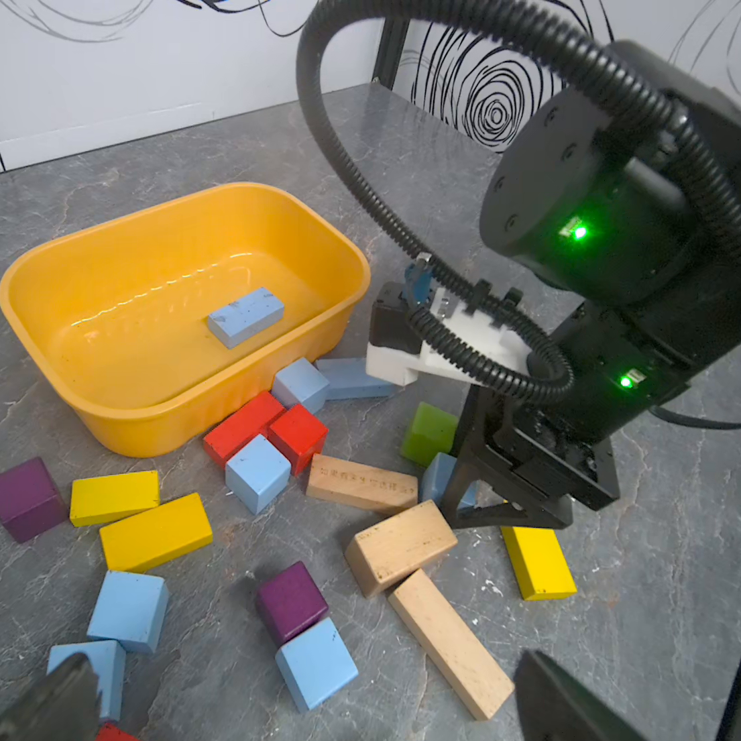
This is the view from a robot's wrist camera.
Q: How wide is the blue block seen at (315, 660) where the fingers would close on it? Tell me briefly.
A: I'd estimate 0.034 meters.
Q: For a two-finger grasp, how wide is the red block seen at (297, 434)? Tell me briefly.
A: 0.033 meters
